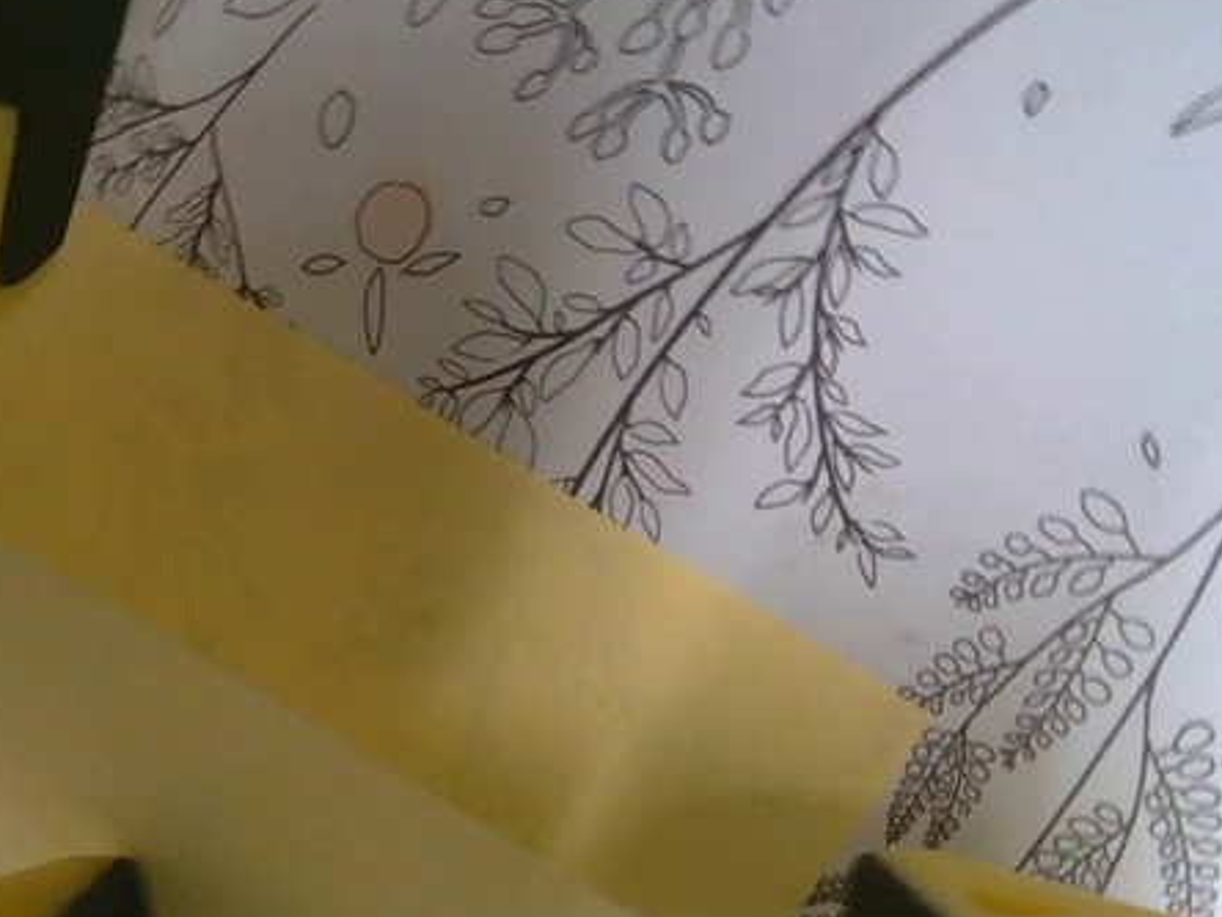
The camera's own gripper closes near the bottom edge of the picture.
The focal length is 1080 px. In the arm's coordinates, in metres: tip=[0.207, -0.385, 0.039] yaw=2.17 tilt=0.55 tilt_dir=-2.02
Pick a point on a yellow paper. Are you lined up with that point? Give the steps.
Yellow paper: pixel (229, 483)
Where the gripper would land: (556, 833)
Error right in the image ≈ -0.039 m
Error up in the image ≈ 0.039 m
Image right, in the arm's axes = (cos(yaw), sin(yaw)) = (cos(2.17), sin(2.17)) = (-0.564, 0.826)
Image up, in the arm's axes = (-sin(yaw), cos(yaw)) = (-0.826, -0.564)
Move = error right * image right + error up * image up = -0.039 * (-0.564, 0.826) + 0.039 * (-0.826, -0.564) = (-0.010, -0.054) m
Target = tip + move = (0.207, -0.385) + (-0.010, -0.054) = (0.197, -0.439) m
Length of the move = sqrt((-0.010)^2 + (-0.054)^2) = 0.055 m
Lined up (within 0.02 m)? 0.055 >= 0.02, so no
